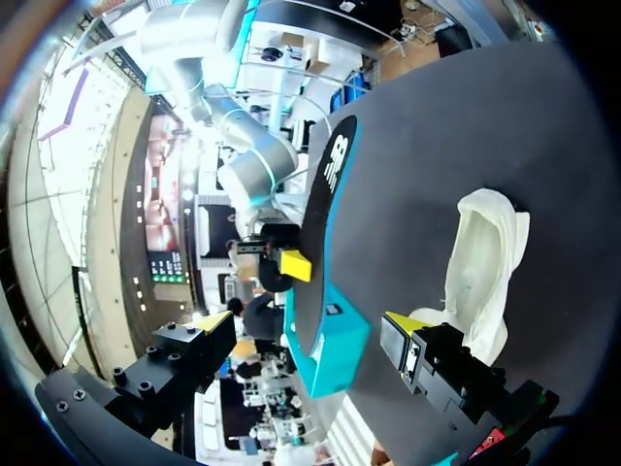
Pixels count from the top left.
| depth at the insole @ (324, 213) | 17.7 cm |
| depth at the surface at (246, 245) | 26.9 cm |
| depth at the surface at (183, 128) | 482.6 cm |
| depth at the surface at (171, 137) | 474.8 cm |
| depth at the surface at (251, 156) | 39.5 cm |
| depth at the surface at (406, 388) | 33.2 cm |
